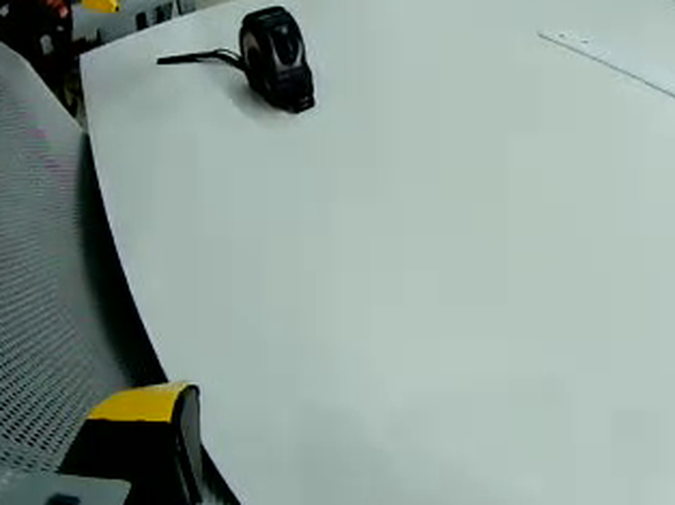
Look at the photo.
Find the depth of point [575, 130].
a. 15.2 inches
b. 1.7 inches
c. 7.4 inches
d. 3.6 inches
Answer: a. 15.2 inches
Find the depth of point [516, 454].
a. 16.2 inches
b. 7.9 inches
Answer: b. 7.9 inches
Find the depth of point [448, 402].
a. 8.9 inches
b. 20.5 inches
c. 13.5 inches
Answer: a. 8.9 inches
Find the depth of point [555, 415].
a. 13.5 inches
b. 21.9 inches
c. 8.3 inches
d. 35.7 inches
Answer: c. 8.3 inches
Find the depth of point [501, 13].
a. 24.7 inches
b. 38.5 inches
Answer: a. 24.7 inches
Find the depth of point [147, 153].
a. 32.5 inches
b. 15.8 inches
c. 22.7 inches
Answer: b. 15.8 inches
